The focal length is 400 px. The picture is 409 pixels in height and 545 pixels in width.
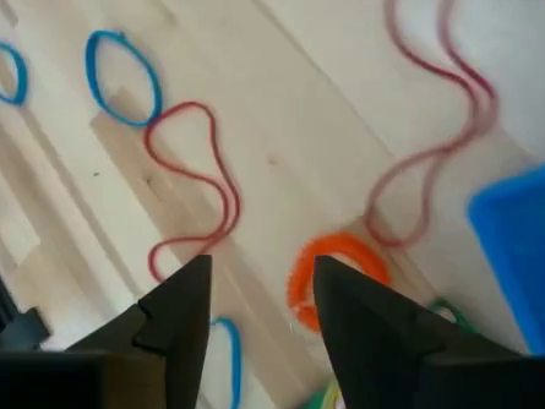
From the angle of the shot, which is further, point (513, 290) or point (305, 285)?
point (305, 285)

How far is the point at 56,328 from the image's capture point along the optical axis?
274 millimetres

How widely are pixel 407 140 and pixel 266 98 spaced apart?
0.08 metres

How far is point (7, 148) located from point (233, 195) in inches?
7.29

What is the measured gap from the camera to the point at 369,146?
208 millimetres

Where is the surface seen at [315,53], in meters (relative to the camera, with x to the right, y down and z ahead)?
(0.022, -0.079, 0.212)

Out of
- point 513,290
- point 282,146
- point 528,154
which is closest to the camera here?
point 513,290

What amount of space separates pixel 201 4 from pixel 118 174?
0.12m

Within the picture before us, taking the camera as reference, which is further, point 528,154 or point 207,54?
point 207,54

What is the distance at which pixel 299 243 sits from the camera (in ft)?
0.72

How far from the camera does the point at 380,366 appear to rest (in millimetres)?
72

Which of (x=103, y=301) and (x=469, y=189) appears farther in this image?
(x=103, y=301)

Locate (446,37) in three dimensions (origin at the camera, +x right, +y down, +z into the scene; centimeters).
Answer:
(8.1, -7.8, 19.5)

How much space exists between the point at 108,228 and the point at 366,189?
0.17 metres

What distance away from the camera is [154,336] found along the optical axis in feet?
0.20

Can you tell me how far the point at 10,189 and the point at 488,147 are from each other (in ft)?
1.01

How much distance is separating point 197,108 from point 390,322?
0.19 metres

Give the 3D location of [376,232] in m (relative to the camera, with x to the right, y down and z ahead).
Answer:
(0.052, 0.014, 0.209)

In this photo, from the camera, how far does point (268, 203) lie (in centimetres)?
22.4

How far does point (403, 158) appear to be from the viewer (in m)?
0.20

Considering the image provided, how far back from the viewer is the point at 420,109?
0.658 feet

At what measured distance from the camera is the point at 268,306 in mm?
228

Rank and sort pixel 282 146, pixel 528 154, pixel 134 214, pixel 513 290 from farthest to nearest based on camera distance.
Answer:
1. pixel 134 214
2. pixel 282 146
3. pixel 528 154
4. pixel 513 290
